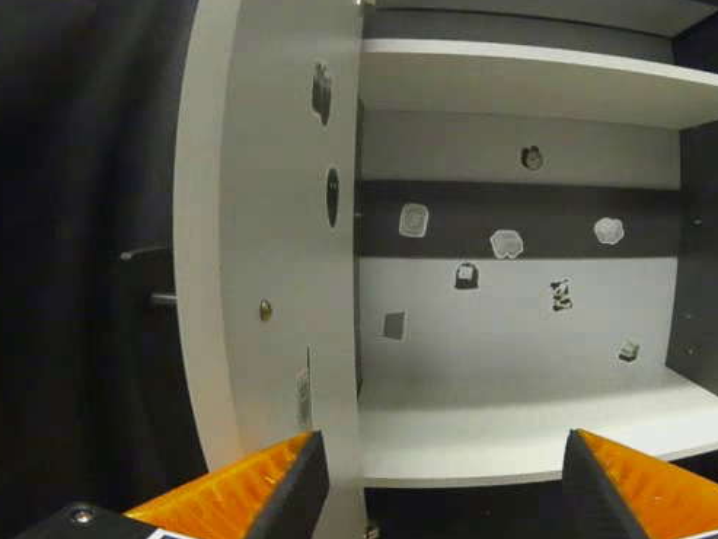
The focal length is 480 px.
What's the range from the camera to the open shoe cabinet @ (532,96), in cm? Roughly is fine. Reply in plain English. The camera is separated from the open shoe cabinet @ (532,96) by 44 centimeters.
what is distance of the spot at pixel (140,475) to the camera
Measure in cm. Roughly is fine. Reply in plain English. From where the picture was taken, the spot at pixel (140,475) is about 75 centimeters away.
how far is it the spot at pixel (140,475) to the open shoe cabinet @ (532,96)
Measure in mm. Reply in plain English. The distance of the spot at pixel (140,475) from the open shoe cabinet @ (532,96) is about 958 millimeters.
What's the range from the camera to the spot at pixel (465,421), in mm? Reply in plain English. Seen from the camera, the spot at pixel (465,421) lies at a depth of 477 millimeters.
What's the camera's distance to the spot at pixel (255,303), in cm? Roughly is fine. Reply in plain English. The camera sees the spot at pixel (255,303) at a depth of 14 centimeters.
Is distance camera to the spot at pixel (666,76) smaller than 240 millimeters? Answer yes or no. no
